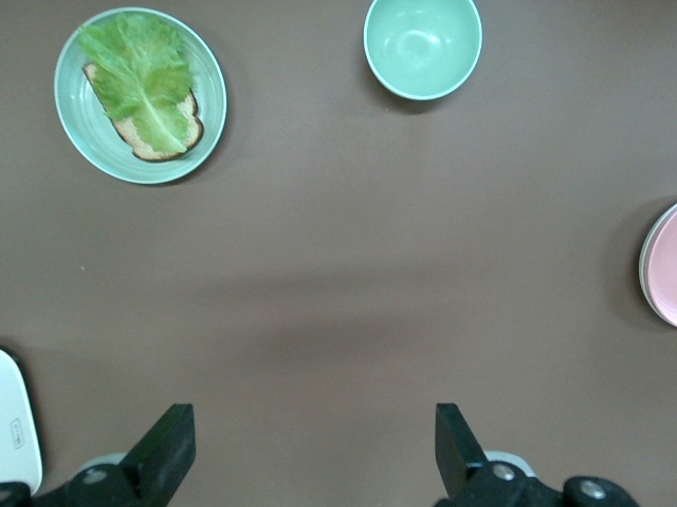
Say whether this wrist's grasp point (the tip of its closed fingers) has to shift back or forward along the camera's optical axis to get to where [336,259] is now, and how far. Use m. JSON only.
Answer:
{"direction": "forward", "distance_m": 0.382}

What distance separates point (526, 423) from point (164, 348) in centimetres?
52.8

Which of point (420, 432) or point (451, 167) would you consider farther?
point (420, 432)

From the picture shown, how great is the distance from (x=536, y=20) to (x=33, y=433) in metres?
0.852

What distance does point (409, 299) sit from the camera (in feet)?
1.834

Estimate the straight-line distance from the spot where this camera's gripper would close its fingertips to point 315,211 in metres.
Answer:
0.391

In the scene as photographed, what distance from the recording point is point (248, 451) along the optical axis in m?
0.587

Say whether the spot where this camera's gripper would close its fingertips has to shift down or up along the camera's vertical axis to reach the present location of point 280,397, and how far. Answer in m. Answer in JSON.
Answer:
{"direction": "down", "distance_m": 0.134}

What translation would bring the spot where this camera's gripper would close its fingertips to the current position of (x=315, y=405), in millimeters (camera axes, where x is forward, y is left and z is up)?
(414, 26, -146)

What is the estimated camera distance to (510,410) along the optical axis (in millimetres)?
593

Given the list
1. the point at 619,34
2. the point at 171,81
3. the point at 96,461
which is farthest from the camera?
the point at 96,461

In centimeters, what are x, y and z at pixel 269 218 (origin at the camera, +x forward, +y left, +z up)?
(53.4, 9.4, 5.2)

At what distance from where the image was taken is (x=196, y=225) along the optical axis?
531 millimetres

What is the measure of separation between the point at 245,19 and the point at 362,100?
170 millimetres

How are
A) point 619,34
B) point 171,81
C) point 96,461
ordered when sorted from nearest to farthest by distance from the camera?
point 171,81
point 619,34
point 96,461

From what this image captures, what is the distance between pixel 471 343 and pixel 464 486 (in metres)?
0.491

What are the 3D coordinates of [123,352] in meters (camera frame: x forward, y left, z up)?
(0.555, 0.298, -0.129)

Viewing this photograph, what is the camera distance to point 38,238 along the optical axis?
20.69 inches

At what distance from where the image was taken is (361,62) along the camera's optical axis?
0.507 m

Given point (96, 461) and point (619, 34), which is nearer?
point (619, 34)

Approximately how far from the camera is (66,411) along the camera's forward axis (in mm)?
566

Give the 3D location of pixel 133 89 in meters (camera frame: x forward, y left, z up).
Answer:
(0.472, 0.241, 0.196)

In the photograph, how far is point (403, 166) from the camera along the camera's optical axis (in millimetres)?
530

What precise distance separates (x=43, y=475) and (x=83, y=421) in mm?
102

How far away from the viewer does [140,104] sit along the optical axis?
47.5 cm

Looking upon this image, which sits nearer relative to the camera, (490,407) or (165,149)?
(165,149)
